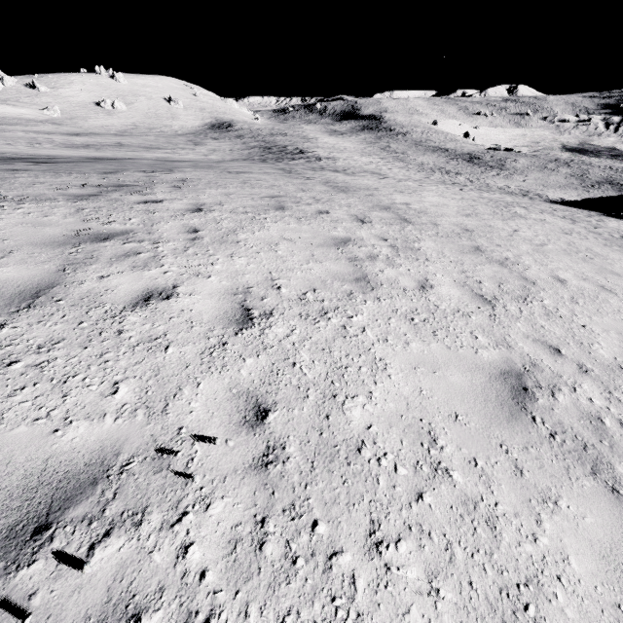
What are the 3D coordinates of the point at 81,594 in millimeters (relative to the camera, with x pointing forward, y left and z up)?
(1483, 1096, -1347)

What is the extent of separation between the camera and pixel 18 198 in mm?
5621

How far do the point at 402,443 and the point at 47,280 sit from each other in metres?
4.13

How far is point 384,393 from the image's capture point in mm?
2969

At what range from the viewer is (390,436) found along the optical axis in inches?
101

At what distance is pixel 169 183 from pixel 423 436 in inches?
377

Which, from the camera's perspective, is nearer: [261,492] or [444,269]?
[261,492]

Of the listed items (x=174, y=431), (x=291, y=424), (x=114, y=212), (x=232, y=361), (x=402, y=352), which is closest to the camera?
(x=174, y=431)

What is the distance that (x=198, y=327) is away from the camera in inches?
130

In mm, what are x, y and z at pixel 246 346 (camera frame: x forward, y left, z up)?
(3189, 663, -354)

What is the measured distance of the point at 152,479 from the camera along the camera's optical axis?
1967 millimetres

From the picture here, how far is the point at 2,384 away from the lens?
2.33 metres

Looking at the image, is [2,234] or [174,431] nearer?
[174,431]

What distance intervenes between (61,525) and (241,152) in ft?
189

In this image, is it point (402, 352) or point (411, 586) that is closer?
point (411, 586)

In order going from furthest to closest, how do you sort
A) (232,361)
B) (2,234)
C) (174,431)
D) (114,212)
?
(114,212), (2,234), (232,361), (174,431)

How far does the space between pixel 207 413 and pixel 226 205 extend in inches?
239

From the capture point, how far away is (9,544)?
1587 millimetres

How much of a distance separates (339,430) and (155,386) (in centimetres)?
155

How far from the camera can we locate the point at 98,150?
31.8 m

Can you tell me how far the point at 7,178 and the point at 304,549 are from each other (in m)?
9.67

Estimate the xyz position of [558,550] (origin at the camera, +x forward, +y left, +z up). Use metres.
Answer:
(2.04, -1.61, -1.56)

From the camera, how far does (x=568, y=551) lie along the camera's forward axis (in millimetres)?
2041
